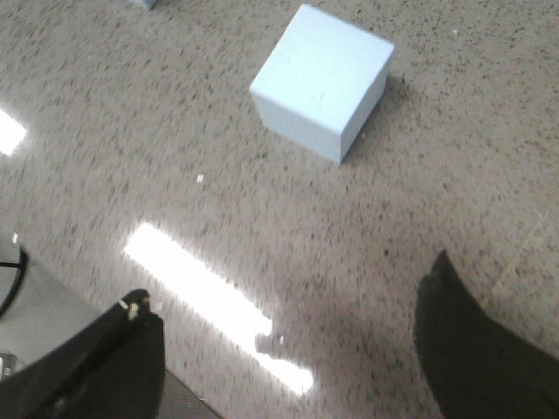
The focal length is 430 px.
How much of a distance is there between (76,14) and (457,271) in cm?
33.1

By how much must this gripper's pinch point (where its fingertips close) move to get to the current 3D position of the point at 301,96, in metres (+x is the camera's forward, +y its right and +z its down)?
(0.118, 0.011, -0.088)

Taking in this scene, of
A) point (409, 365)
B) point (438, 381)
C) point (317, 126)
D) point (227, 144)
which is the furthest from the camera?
point (227, 144)

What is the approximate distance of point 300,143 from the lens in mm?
286

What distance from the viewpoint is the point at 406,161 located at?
0.924 feet

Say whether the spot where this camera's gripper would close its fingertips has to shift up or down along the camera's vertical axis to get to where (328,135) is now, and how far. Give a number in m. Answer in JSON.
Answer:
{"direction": "up", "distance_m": 0.068}

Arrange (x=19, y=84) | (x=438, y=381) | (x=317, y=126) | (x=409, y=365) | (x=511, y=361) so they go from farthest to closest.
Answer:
(x=19, y=84) > (x=409, y=365) > (x=317, y=126) > (x=438, y=381) > (x=511, y=361)

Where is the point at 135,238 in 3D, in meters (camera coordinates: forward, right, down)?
(0.291, -0.095, 0.027)

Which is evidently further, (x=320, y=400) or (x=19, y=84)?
(x=19, y=84)

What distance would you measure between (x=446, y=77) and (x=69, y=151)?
26.7cm

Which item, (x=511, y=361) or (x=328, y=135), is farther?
(x=328, y=135)

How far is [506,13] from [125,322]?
315 millimetres

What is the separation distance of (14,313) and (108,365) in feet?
4.274

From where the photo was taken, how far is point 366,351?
0.853ft

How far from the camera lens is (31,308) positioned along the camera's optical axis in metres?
1.165

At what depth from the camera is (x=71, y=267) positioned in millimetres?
292

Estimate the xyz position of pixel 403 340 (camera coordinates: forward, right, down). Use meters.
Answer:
(0.259, 0.076, 0.085)

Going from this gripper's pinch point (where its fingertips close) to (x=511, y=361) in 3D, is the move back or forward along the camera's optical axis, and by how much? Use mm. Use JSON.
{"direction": "back", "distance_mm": 41}

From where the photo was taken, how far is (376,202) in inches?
10.96

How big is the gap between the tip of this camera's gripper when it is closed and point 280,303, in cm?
15.9

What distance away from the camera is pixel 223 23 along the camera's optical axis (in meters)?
0.318

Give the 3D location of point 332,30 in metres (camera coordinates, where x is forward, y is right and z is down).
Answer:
(0.240, 0.031, -0.094)

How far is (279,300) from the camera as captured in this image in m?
0.272

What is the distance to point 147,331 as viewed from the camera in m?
0.105

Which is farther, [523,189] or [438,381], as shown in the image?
[523,189]

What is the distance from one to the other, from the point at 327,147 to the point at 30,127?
0.723 ft

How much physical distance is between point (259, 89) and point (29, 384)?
0.192 meters
